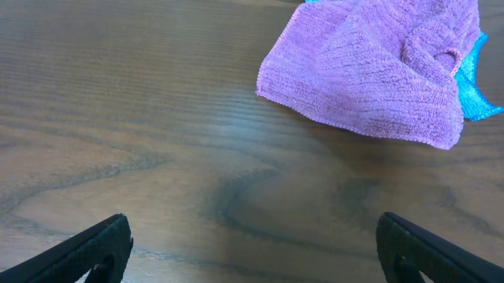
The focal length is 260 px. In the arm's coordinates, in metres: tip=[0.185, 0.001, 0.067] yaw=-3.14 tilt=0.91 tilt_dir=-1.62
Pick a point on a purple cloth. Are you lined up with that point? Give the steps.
Purple cloth: pixel (359, 67)
Spot straight below the gripper: (241, 250)
Offset right in the picture ≈ 0.082 m
Offset up in the picture ≈ 0.122 m
Picture right, in the arm's axes = (cos(yaw), sin(yaw)) = (cos(-3.14), sin(-3.14)) = (-1.000, -0.002)
Picture up, in the arm's axes = (-sin(yaw), cos(yaw)) = (0.002, -1.000)
Move = offset right × picture right + offset up × picture up = 0.082 × (-1.000, -0.002) + 0.122 × (0.002, -1.000) = (-0.082, -0.122) m
Target = tip + move = (0.185, 0.001) + (-0.082, -0.122) = (0.103, -0.121) m
Length of the move = √((-0.082)² + (-0.122)²) = 0.147 m
Lined up (within 0.02 m)? 0.147 ≥ 0.02, so no
